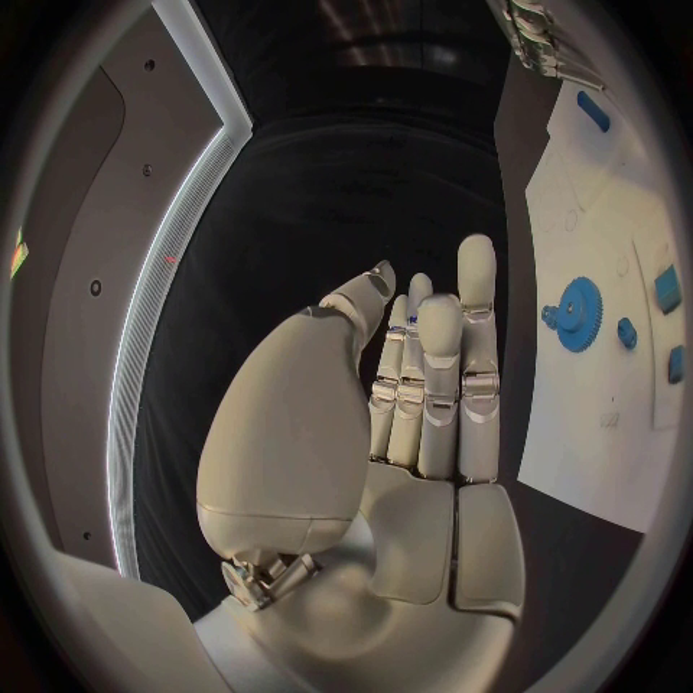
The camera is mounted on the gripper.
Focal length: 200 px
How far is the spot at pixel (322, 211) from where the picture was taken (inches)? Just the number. 29.2
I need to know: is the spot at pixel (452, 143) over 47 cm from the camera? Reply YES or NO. YES.
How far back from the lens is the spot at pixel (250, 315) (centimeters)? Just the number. 72.2
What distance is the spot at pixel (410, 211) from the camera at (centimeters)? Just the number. 65.1
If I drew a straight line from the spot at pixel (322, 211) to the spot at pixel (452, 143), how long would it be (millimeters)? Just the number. 700
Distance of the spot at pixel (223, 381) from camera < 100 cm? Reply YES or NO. YES.
